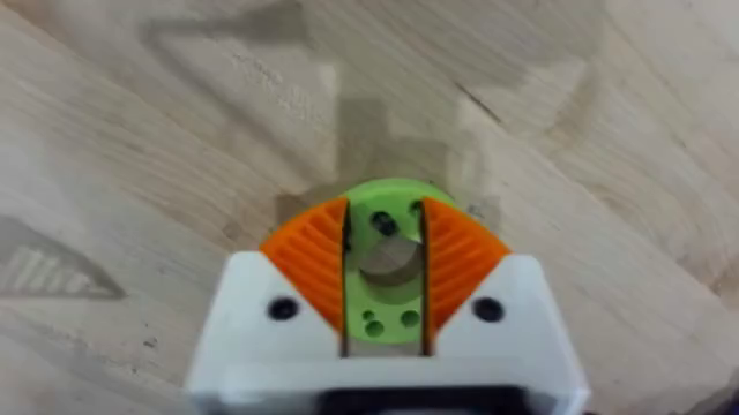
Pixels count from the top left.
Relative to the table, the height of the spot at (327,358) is 131 millimeters.
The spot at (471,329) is 128 millimeters above the table.
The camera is 209 millimeters above the table.
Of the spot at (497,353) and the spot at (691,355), the spot at (497,353) is higher.
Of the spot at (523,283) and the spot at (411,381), the spot at (523,283) is lower.
